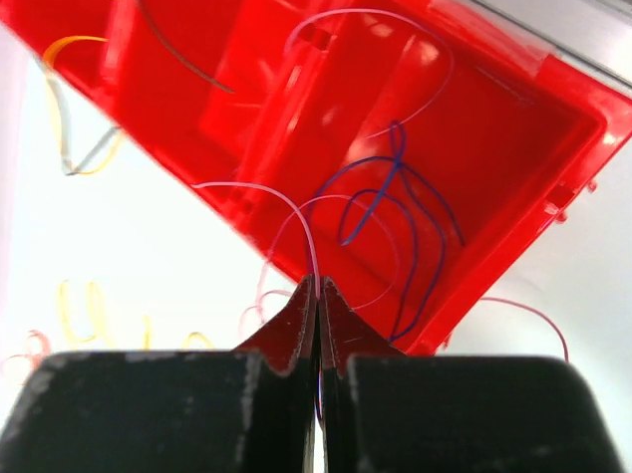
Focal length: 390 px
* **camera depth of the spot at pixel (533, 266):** 8.6 inches
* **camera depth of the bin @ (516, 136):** 8.0 inches
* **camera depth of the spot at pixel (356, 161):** 10.0 inches
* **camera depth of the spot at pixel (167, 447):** 1.2 inches
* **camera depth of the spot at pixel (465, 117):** 8.4 inches
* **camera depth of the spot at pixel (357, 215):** 10.3 inches
